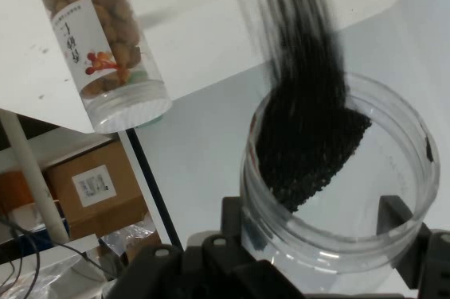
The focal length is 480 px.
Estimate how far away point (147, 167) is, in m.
1.035
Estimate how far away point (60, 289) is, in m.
2.313
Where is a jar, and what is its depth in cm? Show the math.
Location: (99, 36)
Edge pixels: (65, 56), (137, 26)
Apparent span = sqrt((137 - 65)**2 + (56 - 26)**2) = 78 px
True span ~ 6.0 cm
Depth = focal length * true span / apparent span = 480 * 6.0 / 78 = 36.9 cm
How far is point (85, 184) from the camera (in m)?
1.396
